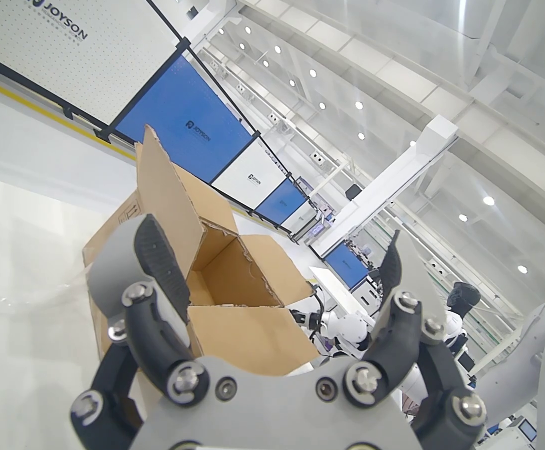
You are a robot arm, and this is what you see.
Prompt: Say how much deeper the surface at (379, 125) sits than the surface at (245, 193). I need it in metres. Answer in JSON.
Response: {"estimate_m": 4.53}

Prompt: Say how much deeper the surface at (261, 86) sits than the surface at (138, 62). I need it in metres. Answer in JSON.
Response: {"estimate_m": 7.92}

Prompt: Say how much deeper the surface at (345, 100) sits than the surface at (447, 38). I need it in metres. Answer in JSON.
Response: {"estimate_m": 2.68}

